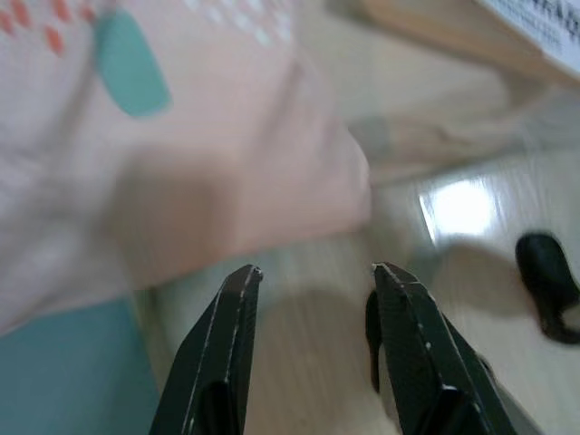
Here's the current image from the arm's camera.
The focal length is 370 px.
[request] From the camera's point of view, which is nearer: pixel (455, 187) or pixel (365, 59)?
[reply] pixel (365, 59)
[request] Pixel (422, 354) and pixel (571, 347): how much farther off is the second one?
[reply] ~53.7 cm
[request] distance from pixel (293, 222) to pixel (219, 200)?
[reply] ~4.9 cm
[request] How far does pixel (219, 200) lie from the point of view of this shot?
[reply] ~17.5 cm
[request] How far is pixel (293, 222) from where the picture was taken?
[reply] ~20.8 cm
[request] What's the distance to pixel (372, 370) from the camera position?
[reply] ~65.1 cm
